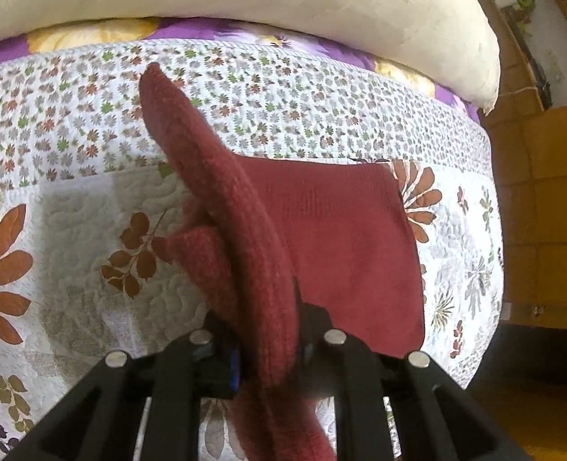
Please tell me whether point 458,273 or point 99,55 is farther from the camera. point 458,273
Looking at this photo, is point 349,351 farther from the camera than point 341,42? no
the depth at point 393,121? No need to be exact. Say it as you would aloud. four hundred twenty-one millimetres
